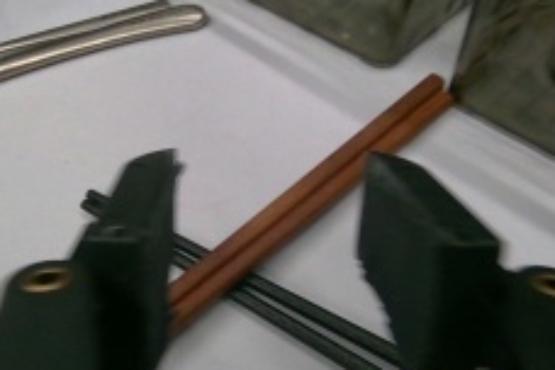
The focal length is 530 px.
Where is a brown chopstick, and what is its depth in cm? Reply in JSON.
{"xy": [317, 191], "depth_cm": 19.0}
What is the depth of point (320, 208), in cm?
18.7
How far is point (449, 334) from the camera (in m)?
0.07
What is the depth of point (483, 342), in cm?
7.3
